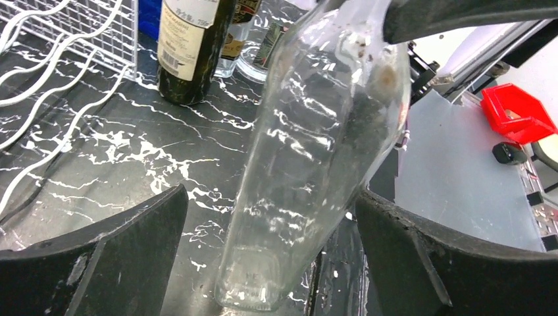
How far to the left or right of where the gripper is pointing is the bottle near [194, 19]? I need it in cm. Left by 7.8 centimetres
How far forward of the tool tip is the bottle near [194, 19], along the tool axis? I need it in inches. 8.2 inches
